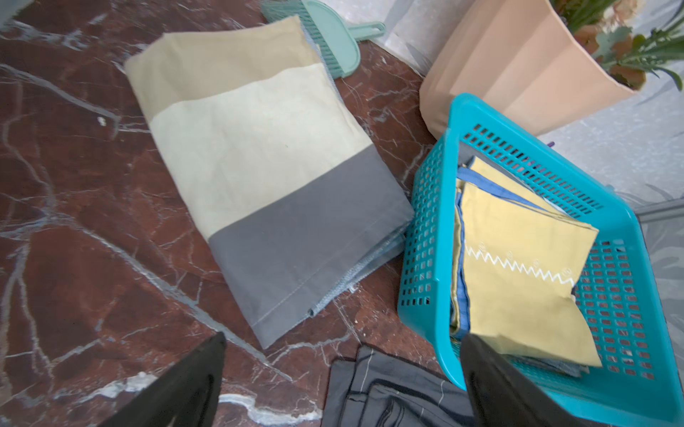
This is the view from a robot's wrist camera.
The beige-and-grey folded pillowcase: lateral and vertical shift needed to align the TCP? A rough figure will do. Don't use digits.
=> left eight centimetres and up two centimetres
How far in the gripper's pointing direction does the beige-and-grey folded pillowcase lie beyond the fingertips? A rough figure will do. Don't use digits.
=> seventeen centimetres
